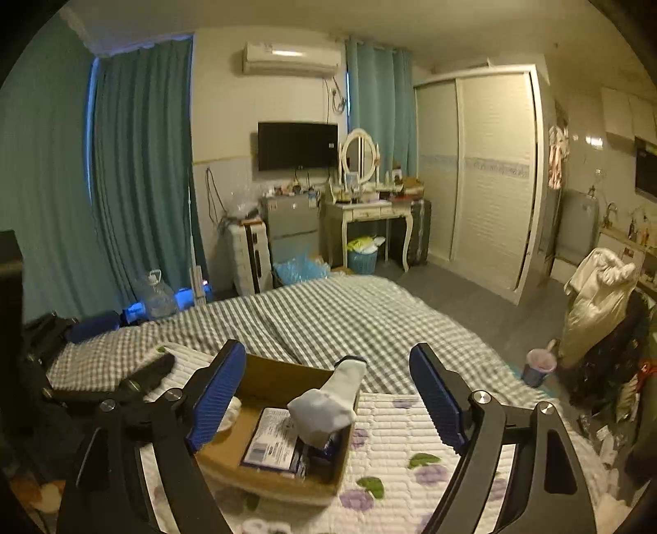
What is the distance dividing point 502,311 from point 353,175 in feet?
5.919

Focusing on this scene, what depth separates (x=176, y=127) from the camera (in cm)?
157.0

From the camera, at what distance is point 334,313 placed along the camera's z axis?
2.086 feet

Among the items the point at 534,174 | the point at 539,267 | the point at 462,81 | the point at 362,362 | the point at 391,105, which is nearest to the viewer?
the point at 362,362

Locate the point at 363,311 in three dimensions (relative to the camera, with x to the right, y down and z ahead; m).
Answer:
(0.092, 0.091, 0.638)

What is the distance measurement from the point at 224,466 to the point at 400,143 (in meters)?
2.872

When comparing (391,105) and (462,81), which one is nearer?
(462,81)

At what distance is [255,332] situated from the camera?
22.52 inches

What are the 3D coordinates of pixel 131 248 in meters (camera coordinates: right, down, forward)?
(-1.694, -0.232, 1.700)

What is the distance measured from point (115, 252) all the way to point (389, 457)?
2.338 m

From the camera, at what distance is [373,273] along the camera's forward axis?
94.87 inches

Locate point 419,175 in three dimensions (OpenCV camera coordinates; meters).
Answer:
(1.039, -1.133, 2.586)

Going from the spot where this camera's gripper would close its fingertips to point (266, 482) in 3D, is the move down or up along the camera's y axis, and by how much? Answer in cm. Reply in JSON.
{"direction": "down", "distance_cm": 18.5}

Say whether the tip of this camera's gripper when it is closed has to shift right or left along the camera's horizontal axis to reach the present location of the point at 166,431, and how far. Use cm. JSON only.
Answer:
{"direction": "left", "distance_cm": 5.3}

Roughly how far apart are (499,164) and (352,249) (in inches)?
60.84

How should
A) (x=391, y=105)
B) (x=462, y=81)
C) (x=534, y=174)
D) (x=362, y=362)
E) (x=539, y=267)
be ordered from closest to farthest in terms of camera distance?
(x=362, y=362)
(x=534, y=174)
(x=462, y=81)
(x=539, y=267)
(x=391, y=105)

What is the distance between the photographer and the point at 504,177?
1.641 meters

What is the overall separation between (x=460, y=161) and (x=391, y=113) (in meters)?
0.867

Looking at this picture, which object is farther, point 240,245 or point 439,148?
point 439,148

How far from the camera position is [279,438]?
289 millimetres

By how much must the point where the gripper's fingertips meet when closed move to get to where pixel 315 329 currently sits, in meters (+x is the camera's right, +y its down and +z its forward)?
(-0.030, 0.089, 0.459)

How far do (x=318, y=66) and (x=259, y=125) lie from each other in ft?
2.646

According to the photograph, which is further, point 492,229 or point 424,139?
point 424,139

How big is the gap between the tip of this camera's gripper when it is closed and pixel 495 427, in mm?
90

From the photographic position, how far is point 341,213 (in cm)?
202.4

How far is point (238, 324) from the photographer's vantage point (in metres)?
0.593

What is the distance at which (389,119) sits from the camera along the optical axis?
221.4 centimetres
